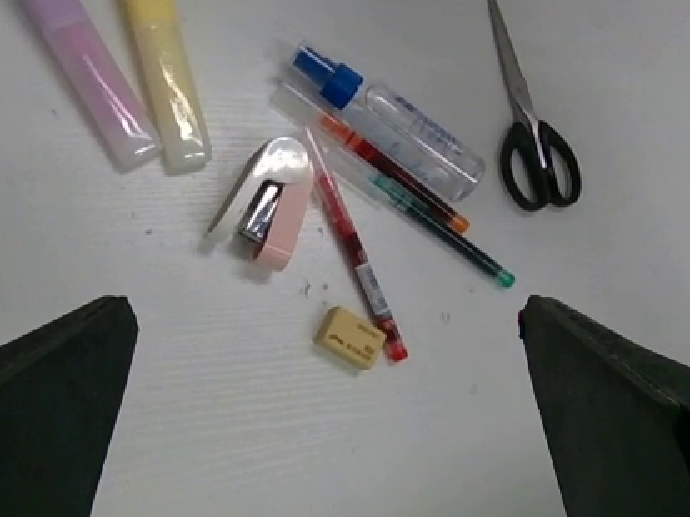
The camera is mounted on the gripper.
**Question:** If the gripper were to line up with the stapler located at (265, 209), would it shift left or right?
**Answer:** Horizontally, the stapler located at (265, 209) is offset from the gripper to the left.

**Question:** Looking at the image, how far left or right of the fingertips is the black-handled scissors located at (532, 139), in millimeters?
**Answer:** Seen from the wrist camera, the black-handled scissors located at (532, 139) is offset from the fingertips by 128 millimeters to the right.

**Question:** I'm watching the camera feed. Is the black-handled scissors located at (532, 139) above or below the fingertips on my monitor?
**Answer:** In the picture, the black-handled scissors located at (532, 139) is above the fingertips.

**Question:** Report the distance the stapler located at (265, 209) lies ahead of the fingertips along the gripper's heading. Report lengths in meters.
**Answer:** The along-axis distance from the fingertips to the stapler located at (265, 209) works out to 0.139 meters.

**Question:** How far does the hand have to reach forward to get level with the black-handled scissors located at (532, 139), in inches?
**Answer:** For the fingertips to be even with the black-handled scissors located at (532, 139), the arm must advance 9.7 inches.

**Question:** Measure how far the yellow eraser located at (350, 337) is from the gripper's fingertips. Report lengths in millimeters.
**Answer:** The distance separating the yellow eraser located at (350, 337) from the fingertips is 202 millimeters.

